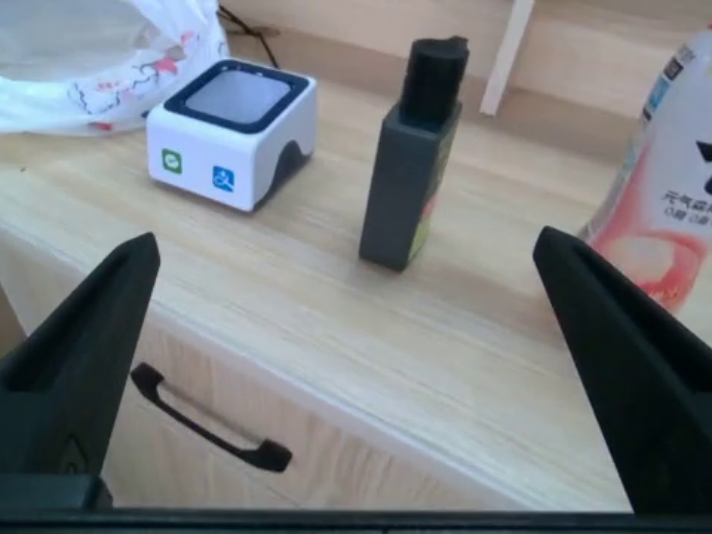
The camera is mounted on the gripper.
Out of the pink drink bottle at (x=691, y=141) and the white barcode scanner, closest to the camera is the pink drink bottle.
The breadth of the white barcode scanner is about 5.2 inches.
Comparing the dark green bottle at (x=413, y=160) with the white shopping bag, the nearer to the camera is the dark green bottle.
